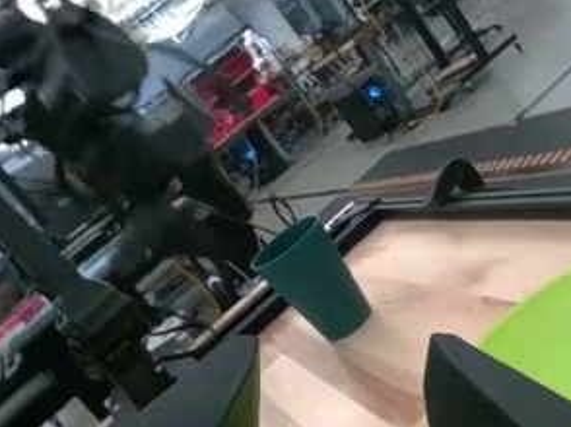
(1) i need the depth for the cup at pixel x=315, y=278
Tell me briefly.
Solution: Close to 23.5 inches.
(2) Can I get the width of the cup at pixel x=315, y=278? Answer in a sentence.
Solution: My estimate is 2.7 inches.
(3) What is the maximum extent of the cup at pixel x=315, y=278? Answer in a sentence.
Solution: It measures roughly 4.9 inches.
